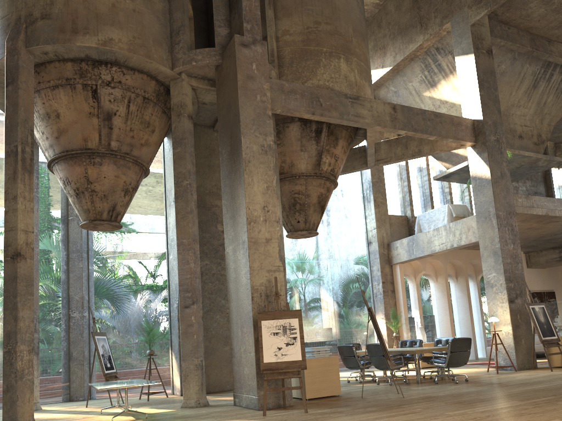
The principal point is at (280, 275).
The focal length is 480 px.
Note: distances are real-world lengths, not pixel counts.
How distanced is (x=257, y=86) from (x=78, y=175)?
3.83m

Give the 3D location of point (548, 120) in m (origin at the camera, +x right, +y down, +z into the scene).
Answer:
(9.09, -5.29, 16.42)

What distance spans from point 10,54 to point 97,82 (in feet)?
4.61

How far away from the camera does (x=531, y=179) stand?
2013 cm

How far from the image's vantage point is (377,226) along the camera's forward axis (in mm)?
15928

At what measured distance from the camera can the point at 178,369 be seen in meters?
11.1

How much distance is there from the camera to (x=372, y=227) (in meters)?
16.1

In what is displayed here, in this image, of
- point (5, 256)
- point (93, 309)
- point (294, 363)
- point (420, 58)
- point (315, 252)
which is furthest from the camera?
point (315, 252)

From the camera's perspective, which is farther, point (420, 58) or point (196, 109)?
point (420, 58)

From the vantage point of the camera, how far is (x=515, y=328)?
37.4 ft

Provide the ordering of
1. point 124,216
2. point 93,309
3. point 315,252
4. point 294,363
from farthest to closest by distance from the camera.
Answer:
point 124,216, point 315,252, point 93,309, point 294,363

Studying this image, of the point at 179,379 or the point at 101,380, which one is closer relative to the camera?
the point at 179,379

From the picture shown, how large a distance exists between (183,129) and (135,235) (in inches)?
2088

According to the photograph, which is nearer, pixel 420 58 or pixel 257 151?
pixel 257 151

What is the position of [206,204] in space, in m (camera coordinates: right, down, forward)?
(-1.78, -1.70, 11.55)

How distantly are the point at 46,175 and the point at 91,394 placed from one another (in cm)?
2118

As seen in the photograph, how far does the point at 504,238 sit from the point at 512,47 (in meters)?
5.96

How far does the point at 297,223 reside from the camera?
11.7 m

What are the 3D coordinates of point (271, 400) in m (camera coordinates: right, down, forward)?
(-0.15, 2.01, 7.73)

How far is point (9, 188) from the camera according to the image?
7876 mm

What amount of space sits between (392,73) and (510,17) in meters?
3.60

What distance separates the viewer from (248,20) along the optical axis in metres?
8.67

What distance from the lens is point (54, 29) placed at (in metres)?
8.26
